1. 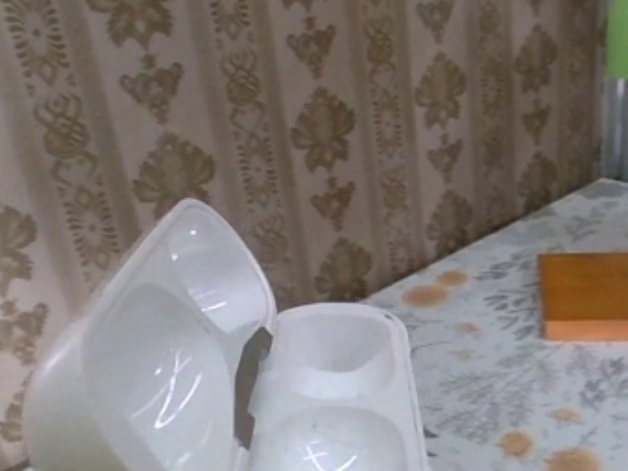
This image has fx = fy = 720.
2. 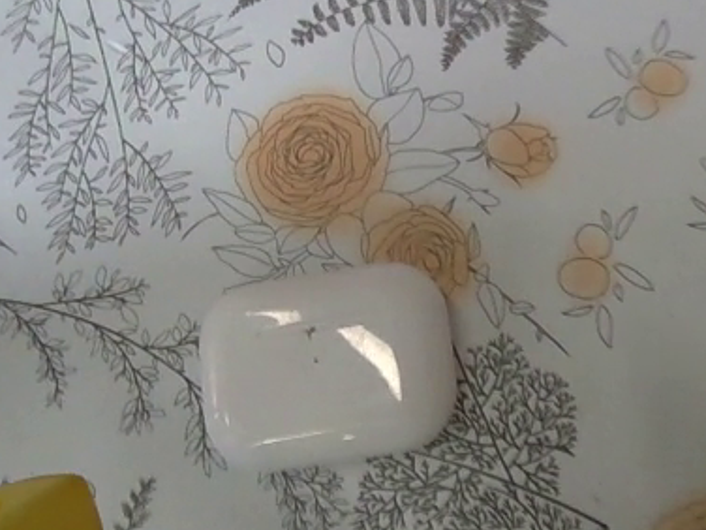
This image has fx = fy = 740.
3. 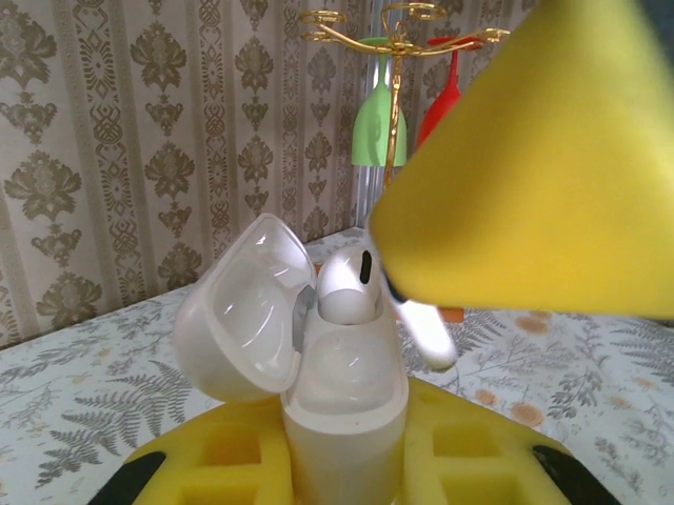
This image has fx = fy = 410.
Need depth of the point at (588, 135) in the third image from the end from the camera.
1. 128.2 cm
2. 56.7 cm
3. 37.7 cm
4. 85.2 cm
4.

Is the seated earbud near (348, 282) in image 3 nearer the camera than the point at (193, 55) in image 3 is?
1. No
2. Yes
2.

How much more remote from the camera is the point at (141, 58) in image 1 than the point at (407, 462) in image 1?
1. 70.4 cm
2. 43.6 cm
2.

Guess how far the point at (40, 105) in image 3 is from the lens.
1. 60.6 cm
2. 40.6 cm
2.

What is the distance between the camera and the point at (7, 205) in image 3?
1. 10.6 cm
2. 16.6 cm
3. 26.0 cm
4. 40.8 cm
4.

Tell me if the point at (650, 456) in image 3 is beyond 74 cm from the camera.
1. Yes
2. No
2.

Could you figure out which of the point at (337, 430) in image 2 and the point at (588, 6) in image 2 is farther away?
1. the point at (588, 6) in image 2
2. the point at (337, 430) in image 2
1.

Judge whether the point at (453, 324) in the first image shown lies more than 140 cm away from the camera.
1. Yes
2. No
2.

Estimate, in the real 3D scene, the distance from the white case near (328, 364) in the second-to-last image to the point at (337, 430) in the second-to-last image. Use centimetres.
1.6 cm

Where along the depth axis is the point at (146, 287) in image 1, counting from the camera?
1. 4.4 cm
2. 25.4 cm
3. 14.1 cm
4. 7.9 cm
4.

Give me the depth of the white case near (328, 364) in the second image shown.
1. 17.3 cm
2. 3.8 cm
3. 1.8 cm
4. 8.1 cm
1.

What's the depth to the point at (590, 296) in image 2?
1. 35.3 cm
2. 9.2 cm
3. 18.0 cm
3.

